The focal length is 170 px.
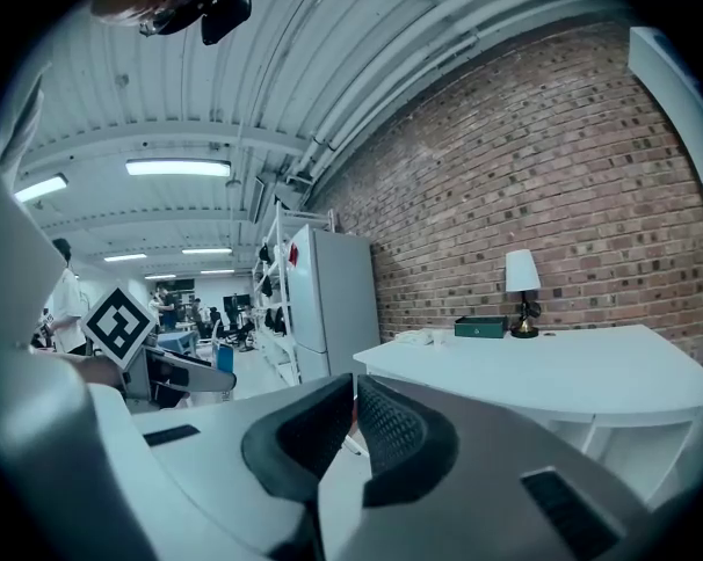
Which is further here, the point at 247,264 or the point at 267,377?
the point at 247,264

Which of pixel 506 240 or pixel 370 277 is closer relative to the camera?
pixel 506 240

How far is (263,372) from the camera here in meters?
2.541

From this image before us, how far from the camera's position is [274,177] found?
2249mm

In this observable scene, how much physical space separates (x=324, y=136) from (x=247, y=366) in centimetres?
375.8

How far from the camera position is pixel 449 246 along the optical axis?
1014 mm

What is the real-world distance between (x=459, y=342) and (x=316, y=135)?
2088 mm

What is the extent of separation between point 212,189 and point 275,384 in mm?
3298

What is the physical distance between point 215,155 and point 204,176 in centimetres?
51.4

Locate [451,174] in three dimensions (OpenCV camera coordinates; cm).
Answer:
(64.6, -69.3, 95.0)

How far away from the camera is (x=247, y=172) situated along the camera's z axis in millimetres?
2229

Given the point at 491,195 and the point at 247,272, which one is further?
the point at 247,272

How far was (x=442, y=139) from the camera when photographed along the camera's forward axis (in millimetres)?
959

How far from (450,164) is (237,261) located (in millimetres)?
5234

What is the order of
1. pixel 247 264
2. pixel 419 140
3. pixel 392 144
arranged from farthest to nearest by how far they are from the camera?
pixel 247 264 > pixel 392 144 > pixel 419 140

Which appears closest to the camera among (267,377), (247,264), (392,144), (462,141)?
(462,141)

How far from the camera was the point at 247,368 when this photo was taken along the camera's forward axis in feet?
9.078

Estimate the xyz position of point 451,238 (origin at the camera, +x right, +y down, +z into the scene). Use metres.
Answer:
(0.627, -0.269, 0.998)

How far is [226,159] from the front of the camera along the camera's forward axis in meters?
1.860

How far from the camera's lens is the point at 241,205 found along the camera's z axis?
10.031 feet

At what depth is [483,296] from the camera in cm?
85.4

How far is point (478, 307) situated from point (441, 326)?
277 millimetres

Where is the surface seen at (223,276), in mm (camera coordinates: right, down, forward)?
(-3674, -138, 4389)
